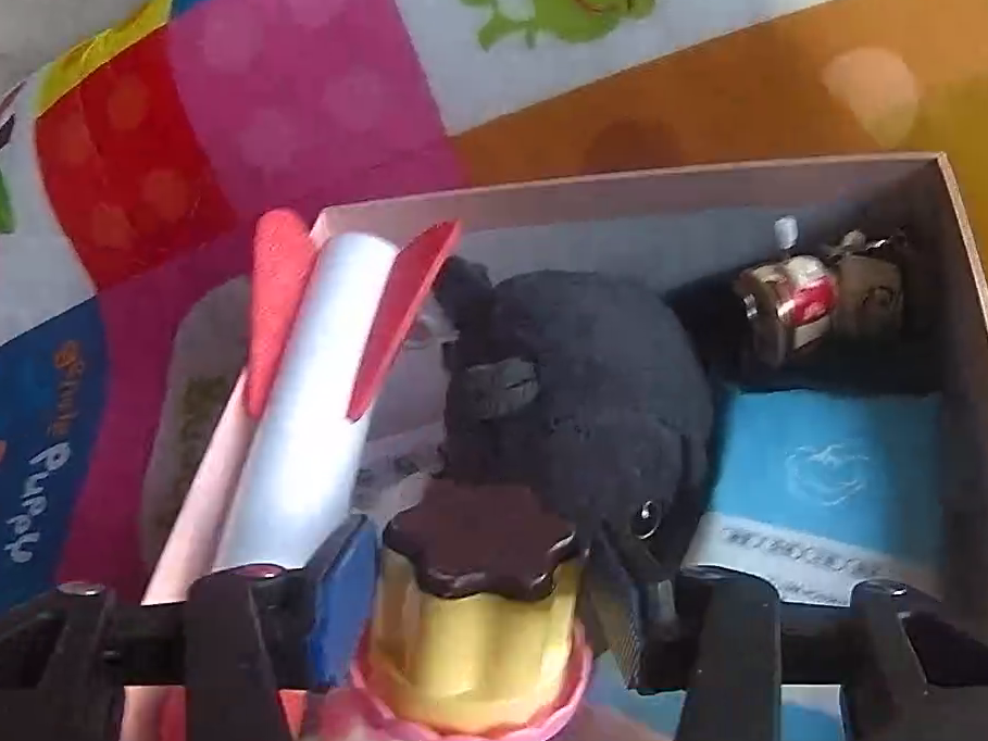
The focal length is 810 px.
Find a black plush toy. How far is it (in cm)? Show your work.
Location: (577, 387)
Endpoints: (448, 389), (712, 417)
Apparent size = sqrt((712 - 448)^2 + (417 - 389)^2) = 265 px
Real size ≈ 6.5 cm
Depth = focal length * real size / apparent size = 810 * 6.5 / 265 = 19.9 cm
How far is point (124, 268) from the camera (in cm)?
35.7
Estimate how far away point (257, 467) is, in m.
0.203
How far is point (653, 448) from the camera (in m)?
0.179
